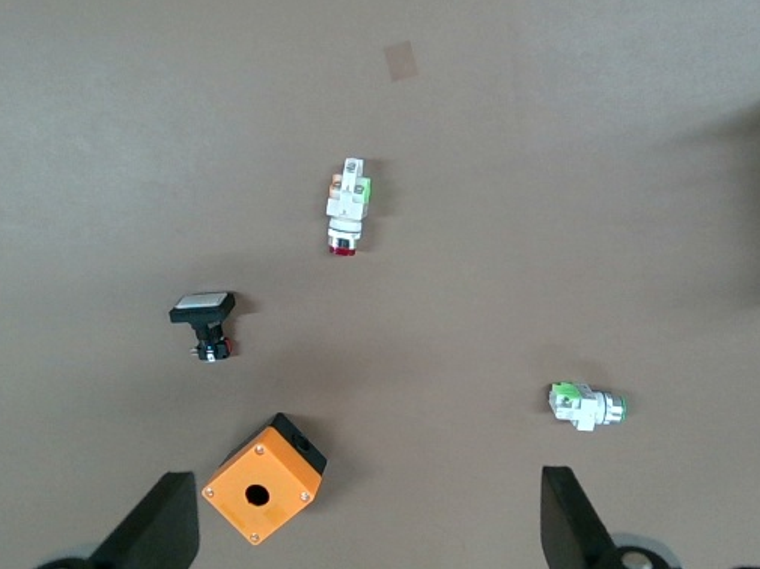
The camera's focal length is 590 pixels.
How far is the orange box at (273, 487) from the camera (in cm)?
52.2
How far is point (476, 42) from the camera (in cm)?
49.2
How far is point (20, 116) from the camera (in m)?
0.524
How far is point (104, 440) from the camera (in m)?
0.583
